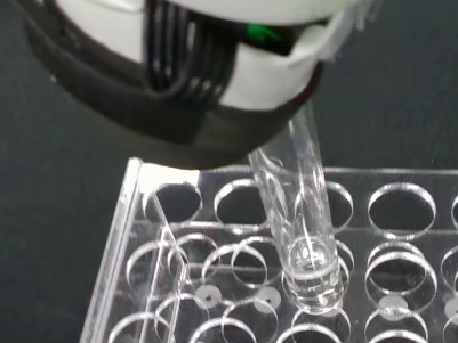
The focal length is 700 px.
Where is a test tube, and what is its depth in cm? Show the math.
Position in the image: (288, 164)
Endpoints: (267, 217), (328, 206)
Apparent size = √((328 − 267)² + (217 − 206)²) = 62 px
Actual size ≈ 1.6 cm
Distance = focal length × actual size / apparent size = 700 × 1.6 / 62 = 18.1 cm
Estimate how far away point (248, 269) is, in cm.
24.1
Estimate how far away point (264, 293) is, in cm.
23.5
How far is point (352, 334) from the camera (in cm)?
21.8
